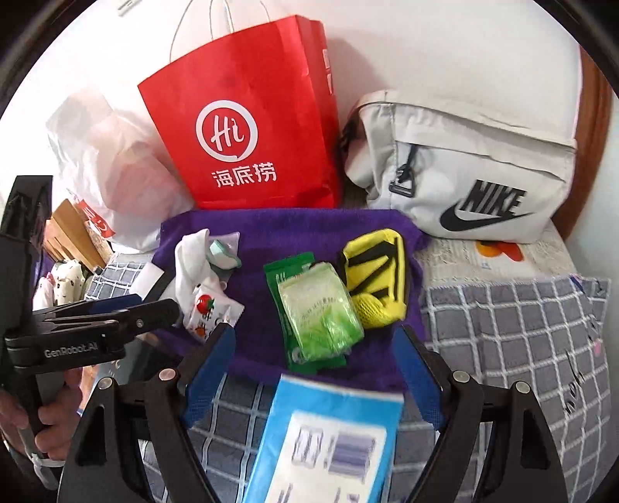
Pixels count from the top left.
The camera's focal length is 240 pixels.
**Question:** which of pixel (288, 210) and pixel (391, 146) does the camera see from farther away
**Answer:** Pixel (288, 210).

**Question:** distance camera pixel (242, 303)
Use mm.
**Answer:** It's 264 millimeters away.

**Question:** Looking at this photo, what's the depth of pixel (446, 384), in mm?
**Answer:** Its depth is about 65 millimeters.

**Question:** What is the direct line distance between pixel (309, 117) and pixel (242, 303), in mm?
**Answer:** The distance is about 220 millimeters.

